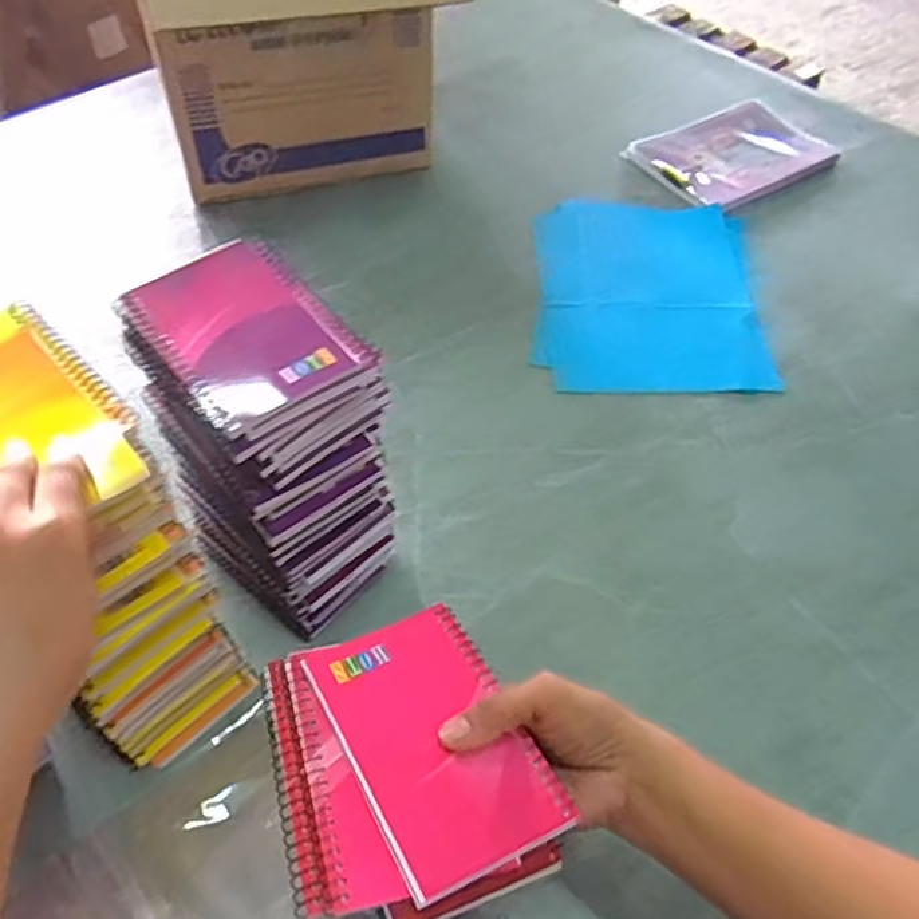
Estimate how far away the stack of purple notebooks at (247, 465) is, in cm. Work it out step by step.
Edges: (198, 257), (338, 612)
Physical size ≈ 25.1 cm
Size in the image = √((338 − 198)² + (612 − 257)²) = 382 px
Focal length ≈ 800 px
Distance = focal length × physical size ÷ size in the image = 800 × 25.1 ÷ 382 = 52.6 cm
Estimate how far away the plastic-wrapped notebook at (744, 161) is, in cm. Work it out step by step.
Edges: (623, 152), (838, 157)
Physical size ≈ 25.7 cm
Size in the image = √((838 − 623)² + (157 − 152)²) = 215 px
Distance = focal length × physical size ÷ size in the image = 800 × 25.7 ÷ 215 = 95.6 cm
